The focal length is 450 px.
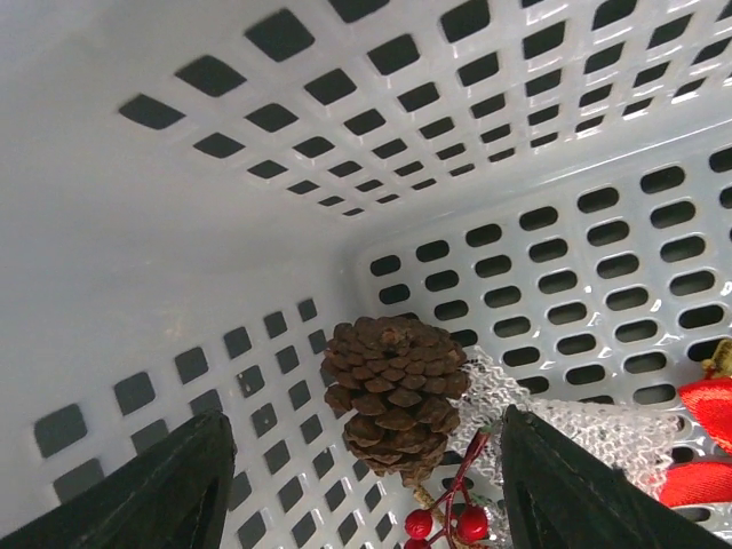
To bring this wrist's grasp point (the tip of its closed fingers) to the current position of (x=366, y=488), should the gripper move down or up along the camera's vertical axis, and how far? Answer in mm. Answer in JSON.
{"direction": "down", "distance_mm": 33}

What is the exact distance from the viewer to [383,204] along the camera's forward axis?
11.9cm

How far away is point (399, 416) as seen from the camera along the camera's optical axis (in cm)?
11.0

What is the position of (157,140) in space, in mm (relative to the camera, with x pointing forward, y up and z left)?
(63, 19, 30)

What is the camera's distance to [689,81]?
3.39 inches

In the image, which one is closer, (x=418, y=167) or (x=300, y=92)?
(x=300, y=92)

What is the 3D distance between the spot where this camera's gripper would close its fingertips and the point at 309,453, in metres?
0.04

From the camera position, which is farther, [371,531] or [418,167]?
[371,531]

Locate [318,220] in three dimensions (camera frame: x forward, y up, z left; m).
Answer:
(0.118, 0.015, 0.013)

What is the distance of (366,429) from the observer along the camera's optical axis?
4.56 inches

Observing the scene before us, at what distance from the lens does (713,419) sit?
0.12m

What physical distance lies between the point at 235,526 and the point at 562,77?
11.3 cm

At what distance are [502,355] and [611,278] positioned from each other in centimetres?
3.7

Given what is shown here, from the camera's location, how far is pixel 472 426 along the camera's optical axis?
13.5 centimetres

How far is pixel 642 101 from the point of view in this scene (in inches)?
3.63

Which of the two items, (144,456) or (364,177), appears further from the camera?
(364,177)

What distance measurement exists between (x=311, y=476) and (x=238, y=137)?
0.305ft

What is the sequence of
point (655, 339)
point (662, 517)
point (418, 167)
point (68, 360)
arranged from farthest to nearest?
point (655, 339) > point (418, 167) > point (68, 360) > point (662, 517)

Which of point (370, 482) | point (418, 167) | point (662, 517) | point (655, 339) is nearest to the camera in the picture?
point (662, 517)

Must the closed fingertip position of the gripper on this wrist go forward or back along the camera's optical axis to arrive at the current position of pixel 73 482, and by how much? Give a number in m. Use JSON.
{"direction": "back", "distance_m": 0.018}

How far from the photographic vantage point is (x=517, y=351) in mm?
134

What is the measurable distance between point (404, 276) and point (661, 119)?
0.250ft

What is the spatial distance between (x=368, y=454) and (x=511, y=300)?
0.195ft

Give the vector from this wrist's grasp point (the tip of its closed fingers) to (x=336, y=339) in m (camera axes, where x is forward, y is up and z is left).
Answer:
(0.032, 0.016, 0.009)

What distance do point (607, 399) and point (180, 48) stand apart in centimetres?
13.4

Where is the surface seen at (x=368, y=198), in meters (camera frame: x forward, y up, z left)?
(0.113, 0.020, 0.000)

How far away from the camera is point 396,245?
13.8 cm
